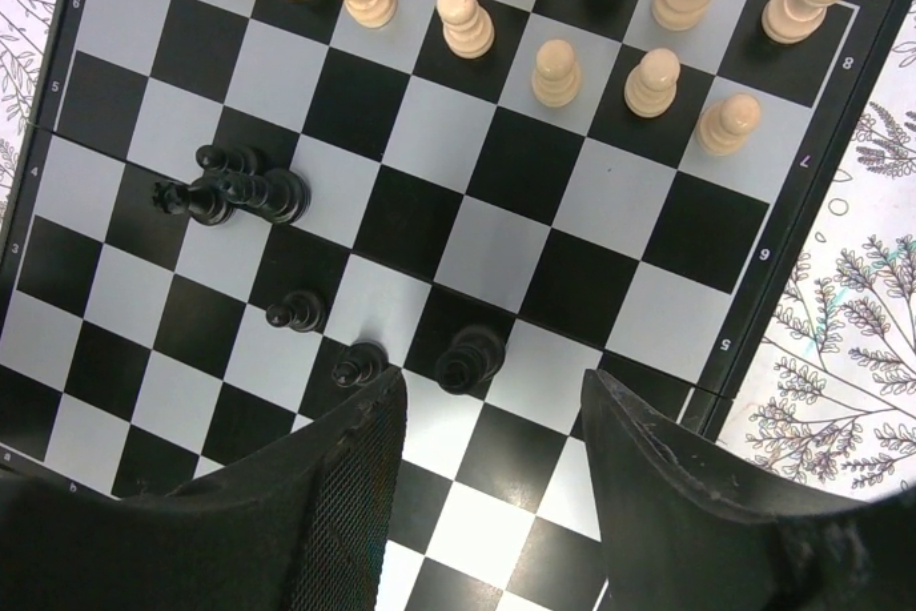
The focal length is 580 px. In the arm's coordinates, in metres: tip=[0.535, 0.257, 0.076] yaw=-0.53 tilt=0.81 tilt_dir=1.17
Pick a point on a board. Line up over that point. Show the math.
Board: pixel (553, 225)
Going straight down, the gripper lands at: (517, 351)
Offset right in the image ≈ 0.012 m
Offset up in the image ≈ 0.043 m
Image right, in the arm's axes = (cos(yaw), sin(yaw)) = (cos(-0.53), sin(-0.53)) = (0.863, -0.506)
Image up, in the arm's axes = (-sin(yaw), cos(yaw)) = (0.506, 0.863)
Move = offset right × image right + offset up × image up = 0.012 × (0.863, -0.506) + 0.043 × (0.506, 0.863) = (0.032, 0.031) m
Goal = tip + move = (0.535, 0.257) + (0.032, 0.031) = (0.567, 0.288) m
Distance to move = √(0.032² + 0.031²) = 0.045 m
Lined up before the move (within 0.02 m)? 0.045 ≥ 0.02, so no
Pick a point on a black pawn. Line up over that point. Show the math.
Black pawn: pixel (470, 361)
Going straight down, the gripper lands at: (517, 351)
Offset right in the image ≈ -0.013 m
Offset up in the image ≈ -0.001 m
Image right, in the arm's axes = (cos(yaw), sin(yaw)) = (cos(-0.53), sin(-0.53)) = (0.863, -0.506)
Image up, in the arm's axes = (-sin(yaw), cos(yaw)) = (0.506, 0.863)
Move = offset right × image right + offset up × image up = -0.013 × (0.863, -0.506) + (-0.001) × (0.506, 0.863) = (-0.012, 0.006) m
Goal = tip + move = (0.535, 0.257) + (-0.012, 0.006) = (0.523, 0.263) m
Distance to move = √((-0.012)² + 0.006²) = 0.013 m
Lined up before the move (within 0.02 m)? 0.013 < 0.02, so yes
